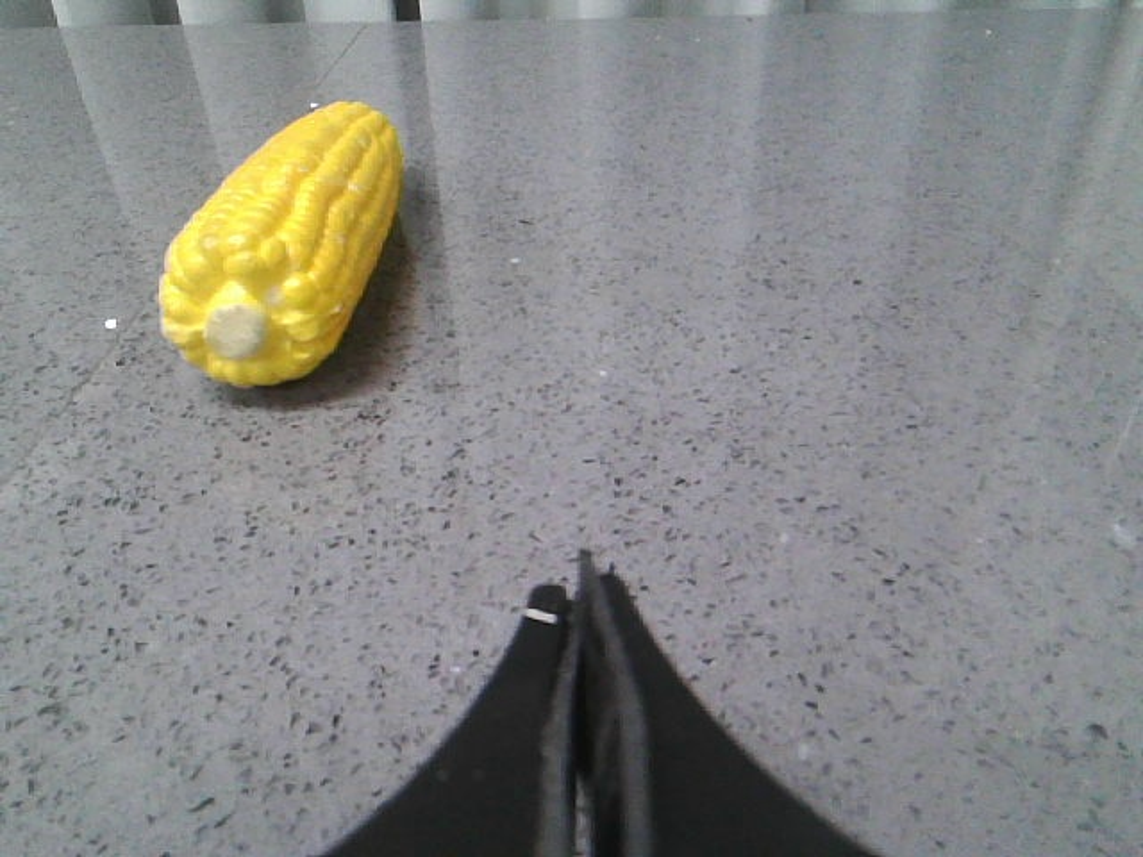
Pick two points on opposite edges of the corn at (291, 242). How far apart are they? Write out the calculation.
Actual size ≈ 5.1 cm
Edges: (223, 181), (357, 302)
Size in pixels = √((357 - 223)² + (302 - 181)²) = 181 px
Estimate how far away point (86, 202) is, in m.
0.36
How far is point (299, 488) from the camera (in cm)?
21.3
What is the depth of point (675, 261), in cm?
31.0
